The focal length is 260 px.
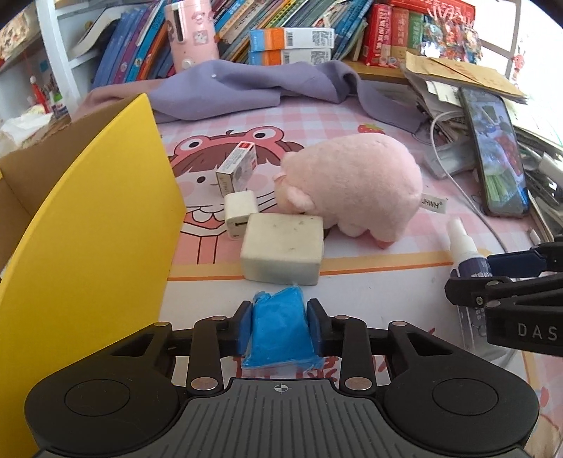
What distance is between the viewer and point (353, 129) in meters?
0.320

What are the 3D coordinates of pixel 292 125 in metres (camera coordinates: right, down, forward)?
(0.013, -0.157, 0.327)

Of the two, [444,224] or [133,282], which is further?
[444,224]

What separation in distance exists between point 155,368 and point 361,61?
0.591 m

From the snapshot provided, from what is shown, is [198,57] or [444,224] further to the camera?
[198,57]

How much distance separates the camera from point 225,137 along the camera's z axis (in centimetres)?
31.7

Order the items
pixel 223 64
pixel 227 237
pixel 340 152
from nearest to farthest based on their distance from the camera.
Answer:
pixel 340 152
pixel 227 237
pixel 223 64

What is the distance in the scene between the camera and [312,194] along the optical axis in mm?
174

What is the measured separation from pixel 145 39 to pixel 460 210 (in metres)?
0.628

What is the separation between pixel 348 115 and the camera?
0.345 metres

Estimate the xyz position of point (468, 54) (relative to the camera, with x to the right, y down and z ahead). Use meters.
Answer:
(0.382, -0.387, 0.328)

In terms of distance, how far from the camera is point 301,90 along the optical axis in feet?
1.173

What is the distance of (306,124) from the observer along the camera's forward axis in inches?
12.88

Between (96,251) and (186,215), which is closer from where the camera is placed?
(96,251)

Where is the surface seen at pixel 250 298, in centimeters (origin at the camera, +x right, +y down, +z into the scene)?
(-2.3, 3.9, 17.8)

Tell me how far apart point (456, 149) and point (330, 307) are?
25.1 cm

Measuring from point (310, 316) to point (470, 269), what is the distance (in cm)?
11.5

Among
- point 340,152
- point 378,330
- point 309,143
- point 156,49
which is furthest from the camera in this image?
point 156,49

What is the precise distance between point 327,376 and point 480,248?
0.182 meters

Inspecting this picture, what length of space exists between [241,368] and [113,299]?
0.083 meters

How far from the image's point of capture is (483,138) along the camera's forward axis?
0.216 metres

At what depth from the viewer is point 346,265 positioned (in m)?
0.191

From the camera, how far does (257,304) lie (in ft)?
0.468
